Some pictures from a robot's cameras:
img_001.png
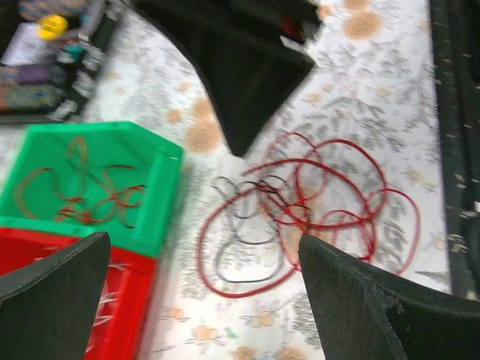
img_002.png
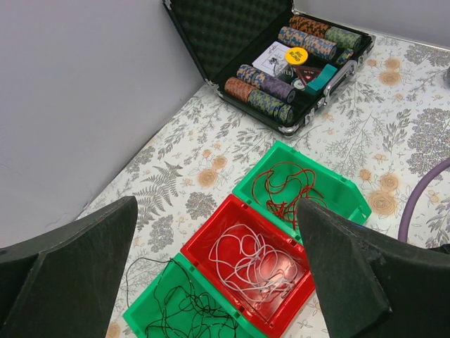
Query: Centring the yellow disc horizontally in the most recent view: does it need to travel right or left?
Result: Left
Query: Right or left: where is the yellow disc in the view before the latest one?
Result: Left
